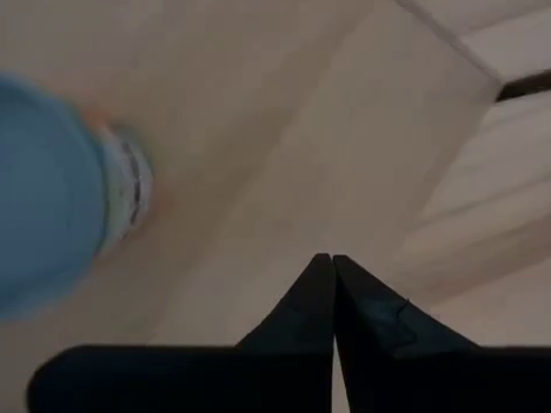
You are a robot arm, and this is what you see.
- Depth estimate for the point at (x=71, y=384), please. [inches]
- ~1.4 inches.
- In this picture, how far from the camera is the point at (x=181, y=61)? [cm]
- ~15.2 centimeters.
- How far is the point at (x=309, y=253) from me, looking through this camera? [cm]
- ~16.7 centimeters.
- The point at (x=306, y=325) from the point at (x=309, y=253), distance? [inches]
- ~4.0 inches.
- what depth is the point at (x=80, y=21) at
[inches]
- ~5.8 inches.
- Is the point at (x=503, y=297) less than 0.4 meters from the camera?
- Yes.
